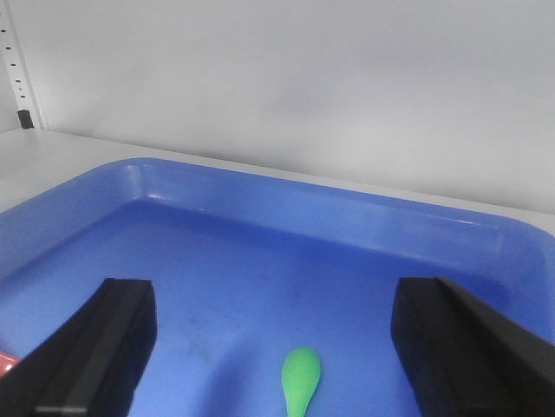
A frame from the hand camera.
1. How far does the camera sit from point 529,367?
~2.7 in
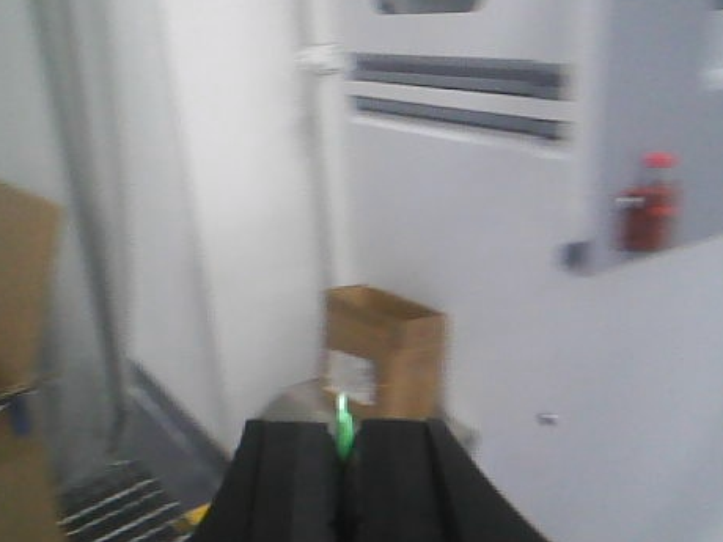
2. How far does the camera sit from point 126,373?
~59.8 in
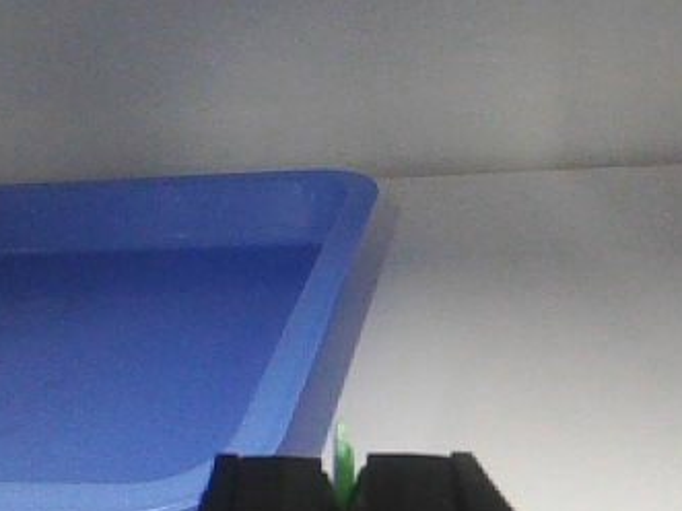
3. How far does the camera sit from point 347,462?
~4.6 in
